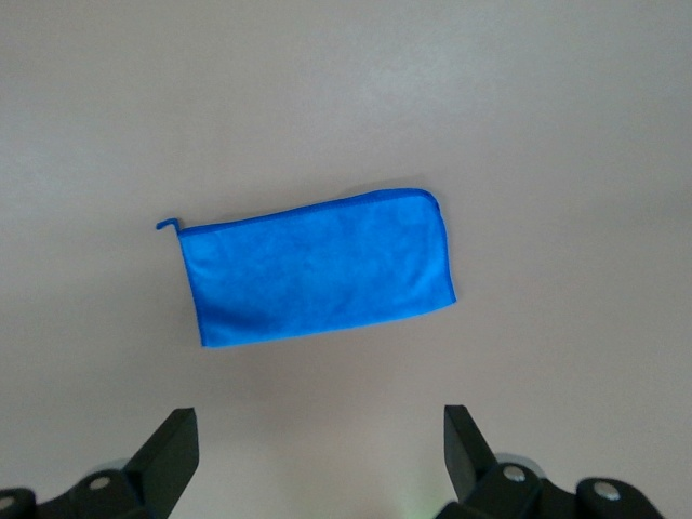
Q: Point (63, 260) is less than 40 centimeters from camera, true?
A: No.
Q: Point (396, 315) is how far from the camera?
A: 49.0 centimeters.
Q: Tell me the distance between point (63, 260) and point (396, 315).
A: 39.0 centimeters.
